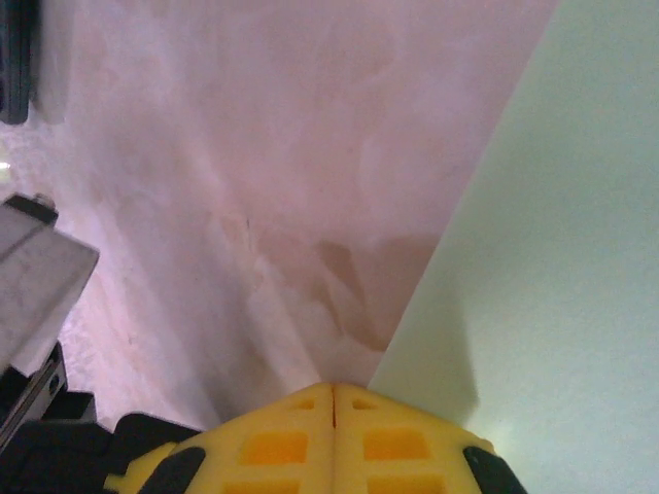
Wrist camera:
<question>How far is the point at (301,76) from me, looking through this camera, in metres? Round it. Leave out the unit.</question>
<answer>0.08</answer>
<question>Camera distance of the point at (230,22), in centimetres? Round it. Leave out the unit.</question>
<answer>9</answer>
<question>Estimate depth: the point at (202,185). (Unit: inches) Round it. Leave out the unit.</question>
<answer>4</answer>
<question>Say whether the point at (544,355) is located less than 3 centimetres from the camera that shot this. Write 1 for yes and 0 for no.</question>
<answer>0</answer>
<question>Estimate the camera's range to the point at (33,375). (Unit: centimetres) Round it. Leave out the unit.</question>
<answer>11</answer>
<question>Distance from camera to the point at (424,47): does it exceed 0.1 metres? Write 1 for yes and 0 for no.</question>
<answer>0</answer>
